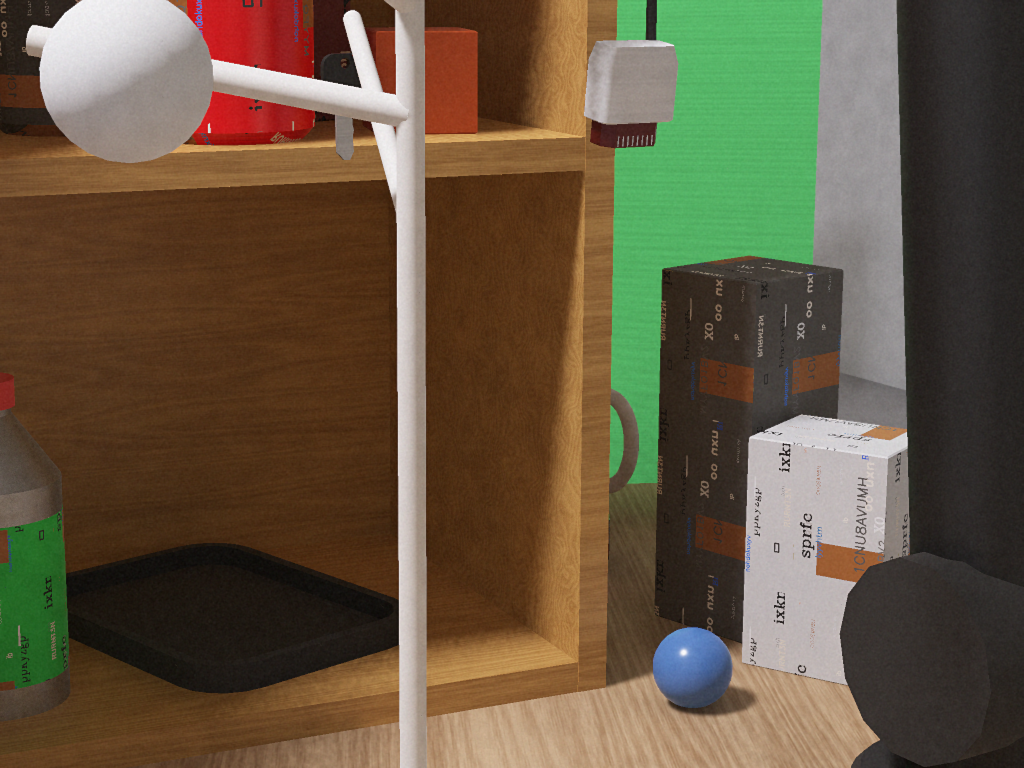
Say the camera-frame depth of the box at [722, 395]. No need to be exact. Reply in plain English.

The distance between the lens and the box at [722, 395] is 43 inches.

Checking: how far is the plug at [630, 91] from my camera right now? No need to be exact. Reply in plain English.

Along the camera's viewing axis, the plug at [630, 91] is 26 inches out.

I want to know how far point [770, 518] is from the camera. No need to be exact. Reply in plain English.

The depth of point [770, 518] is 41 inches.

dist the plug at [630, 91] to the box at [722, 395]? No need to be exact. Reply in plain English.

Straight-line distance, the plug at [630, 91] to the box at [722, 395]: 17 inches.

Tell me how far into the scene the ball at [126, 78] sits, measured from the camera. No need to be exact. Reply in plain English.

In this image, the depth of the ball at [126, 78] is roughly 19 inches.

